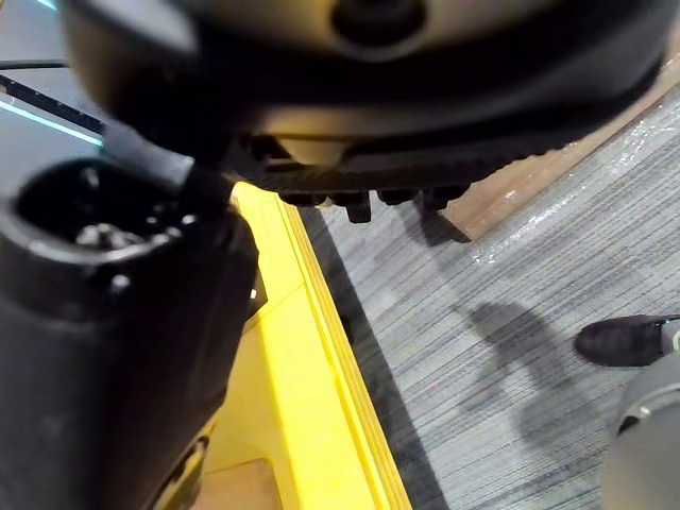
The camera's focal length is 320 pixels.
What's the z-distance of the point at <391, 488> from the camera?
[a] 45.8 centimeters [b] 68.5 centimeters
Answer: a
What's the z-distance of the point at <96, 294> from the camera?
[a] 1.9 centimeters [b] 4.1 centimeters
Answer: b
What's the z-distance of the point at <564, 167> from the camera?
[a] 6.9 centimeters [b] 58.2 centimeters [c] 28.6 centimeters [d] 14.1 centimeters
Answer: b
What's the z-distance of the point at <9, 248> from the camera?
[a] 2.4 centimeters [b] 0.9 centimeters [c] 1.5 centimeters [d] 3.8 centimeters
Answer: d
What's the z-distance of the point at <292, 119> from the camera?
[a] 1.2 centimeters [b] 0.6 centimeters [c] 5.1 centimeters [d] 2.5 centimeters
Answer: c
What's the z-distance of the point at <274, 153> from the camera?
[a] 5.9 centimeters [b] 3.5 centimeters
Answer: a
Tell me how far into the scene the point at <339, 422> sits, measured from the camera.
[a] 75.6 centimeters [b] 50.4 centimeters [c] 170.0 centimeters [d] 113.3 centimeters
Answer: b
